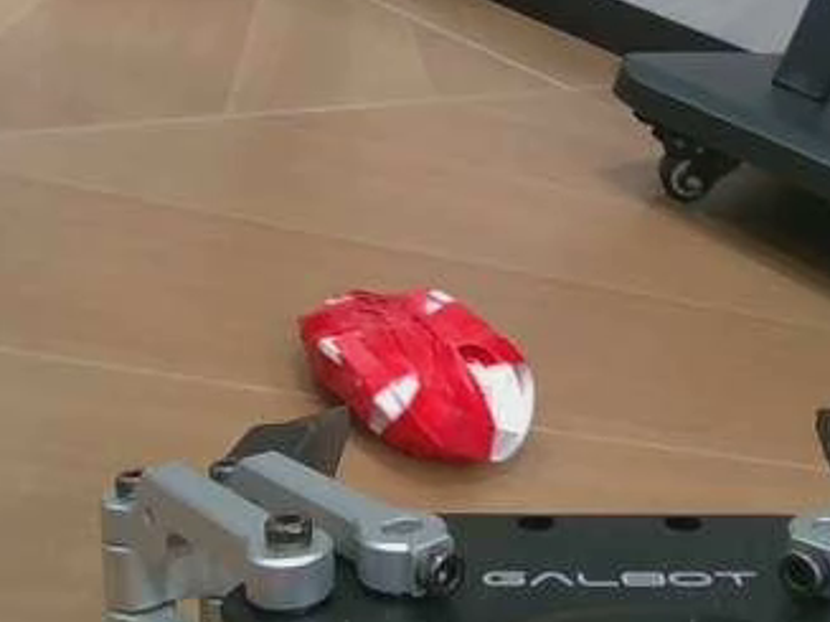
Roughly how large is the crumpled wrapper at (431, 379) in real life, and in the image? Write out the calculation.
Physical size ≈ 8.4 cm
Endpoints: (330, 300), (518, 447)
Apparent size = √((518 - 330)² + (447 - 300)²) = 239 px
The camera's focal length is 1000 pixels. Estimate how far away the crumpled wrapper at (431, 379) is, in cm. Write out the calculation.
Depth = focal length · physical size / apparent size = 1000 · 8.4 / 239 = 35.1 cm
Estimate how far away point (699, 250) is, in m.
0.615
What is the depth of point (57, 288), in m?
0.364
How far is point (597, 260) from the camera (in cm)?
55.2
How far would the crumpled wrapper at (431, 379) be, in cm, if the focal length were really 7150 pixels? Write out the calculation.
Depth = focal length · physical size / apparent size = 7150 · 8.4 / 239 = 251.3 cm
